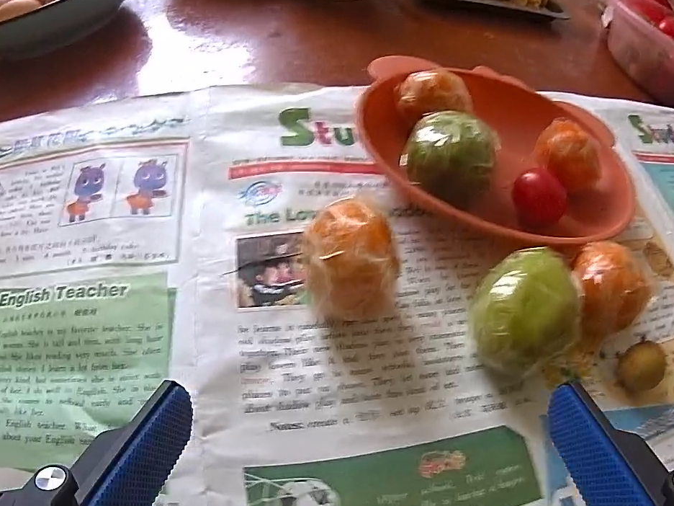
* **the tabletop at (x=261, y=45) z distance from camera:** 30 centimeters
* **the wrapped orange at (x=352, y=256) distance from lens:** 15 centimeters
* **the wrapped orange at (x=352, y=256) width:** 3 centimeters
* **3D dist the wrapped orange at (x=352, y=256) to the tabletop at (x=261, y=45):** 23 centimeters
